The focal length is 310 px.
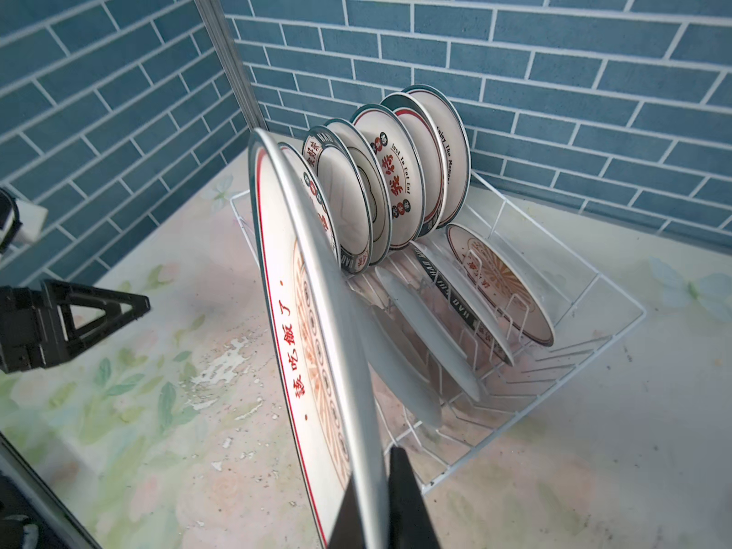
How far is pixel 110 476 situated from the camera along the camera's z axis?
0.395 m

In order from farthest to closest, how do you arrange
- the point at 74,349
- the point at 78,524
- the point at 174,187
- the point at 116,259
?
the point at 174,187, the point at 116,259, the point at 78,524, the point at 74,349

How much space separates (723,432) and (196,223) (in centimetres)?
86.4

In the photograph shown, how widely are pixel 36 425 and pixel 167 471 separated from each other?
0.742ft

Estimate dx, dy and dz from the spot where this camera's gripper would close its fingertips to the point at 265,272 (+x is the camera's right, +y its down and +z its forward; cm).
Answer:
(-6.8, -5.5, 11.1)

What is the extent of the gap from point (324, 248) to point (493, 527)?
0.376m

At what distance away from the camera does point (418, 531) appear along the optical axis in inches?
2.40

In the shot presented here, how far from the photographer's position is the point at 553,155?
527 millimetres

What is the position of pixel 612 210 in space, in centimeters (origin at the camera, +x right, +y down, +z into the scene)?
(44.1, -10.8, 54.0)

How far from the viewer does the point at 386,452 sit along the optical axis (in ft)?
1.197

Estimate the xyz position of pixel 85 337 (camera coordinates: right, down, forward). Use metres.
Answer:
(-0.231, 0.049, 0.264)

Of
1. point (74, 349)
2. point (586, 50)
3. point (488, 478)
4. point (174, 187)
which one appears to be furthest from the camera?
point (174, 187)

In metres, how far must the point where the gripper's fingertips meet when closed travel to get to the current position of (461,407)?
0.332

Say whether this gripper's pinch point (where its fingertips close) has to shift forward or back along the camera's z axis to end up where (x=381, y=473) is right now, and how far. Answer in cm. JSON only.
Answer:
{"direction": "back", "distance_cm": 2.5}

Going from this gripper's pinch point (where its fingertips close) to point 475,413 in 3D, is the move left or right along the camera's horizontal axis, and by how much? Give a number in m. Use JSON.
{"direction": "right", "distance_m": 0.135}

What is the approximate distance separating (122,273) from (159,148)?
0.834 feet

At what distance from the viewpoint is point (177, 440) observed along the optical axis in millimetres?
410

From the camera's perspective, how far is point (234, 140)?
815mm

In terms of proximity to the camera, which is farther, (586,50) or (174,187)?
(174,187)

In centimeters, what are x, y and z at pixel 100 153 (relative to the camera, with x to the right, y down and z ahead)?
(-47.6, -20.4, 58.7)

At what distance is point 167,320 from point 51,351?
28.4cm

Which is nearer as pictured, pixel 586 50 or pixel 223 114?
pixel 586 50

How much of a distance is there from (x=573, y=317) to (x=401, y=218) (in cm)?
28.2

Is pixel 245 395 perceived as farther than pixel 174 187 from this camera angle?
No

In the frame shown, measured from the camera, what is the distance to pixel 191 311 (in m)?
0.527

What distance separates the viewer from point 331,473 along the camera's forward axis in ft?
0.543

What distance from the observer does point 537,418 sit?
0.366 m
